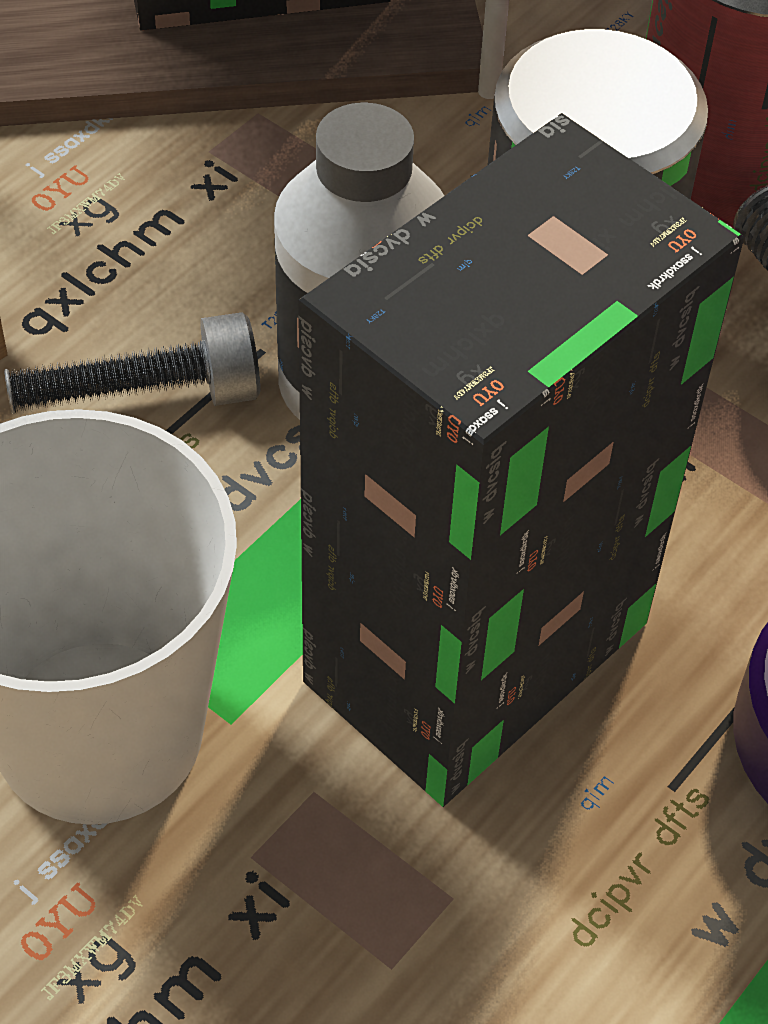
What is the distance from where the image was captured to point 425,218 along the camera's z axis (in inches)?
19.27

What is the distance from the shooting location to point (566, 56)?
0.61 m

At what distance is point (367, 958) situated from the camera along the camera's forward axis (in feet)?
1.86

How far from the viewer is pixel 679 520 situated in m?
0.66

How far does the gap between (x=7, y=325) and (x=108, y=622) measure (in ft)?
0.47

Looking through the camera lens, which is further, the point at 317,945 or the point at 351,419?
the point at 317,945

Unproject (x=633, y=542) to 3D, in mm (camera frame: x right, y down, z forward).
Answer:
(73, 9, 574)

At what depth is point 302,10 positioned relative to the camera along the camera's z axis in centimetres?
78.6

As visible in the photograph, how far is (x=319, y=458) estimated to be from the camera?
0.52 m

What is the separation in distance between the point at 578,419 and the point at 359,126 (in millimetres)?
163

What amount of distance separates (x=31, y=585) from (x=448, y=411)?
0.19 m

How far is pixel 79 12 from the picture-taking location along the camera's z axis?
2.571ft

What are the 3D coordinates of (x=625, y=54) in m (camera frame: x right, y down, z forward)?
(0.076, -0.143, 0.614)

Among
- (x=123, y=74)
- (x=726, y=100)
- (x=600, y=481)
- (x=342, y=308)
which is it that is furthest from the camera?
(x=123, y=74)

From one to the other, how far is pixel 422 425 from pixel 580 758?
17.9 centimetres

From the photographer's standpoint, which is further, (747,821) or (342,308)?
(747,821)

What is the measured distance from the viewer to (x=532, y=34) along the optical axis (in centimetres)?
80.2
